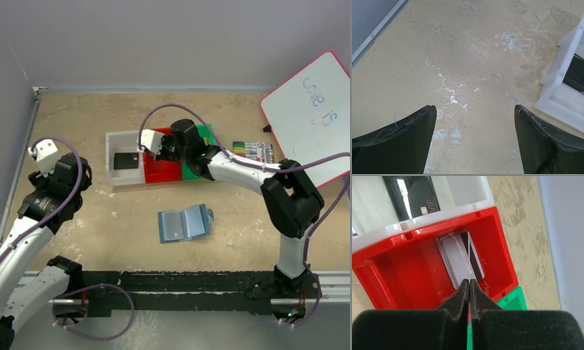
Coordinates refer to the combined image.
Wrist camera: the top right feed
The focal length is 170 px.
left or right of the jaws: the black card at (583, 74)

Right

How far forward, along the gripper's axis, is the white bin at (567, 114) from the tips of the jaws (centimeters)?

7.0cm

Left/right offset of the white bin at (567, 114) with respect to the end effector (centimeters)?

Right by 14.9cm

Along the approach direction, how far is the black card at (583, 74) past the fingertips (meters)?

0.155m

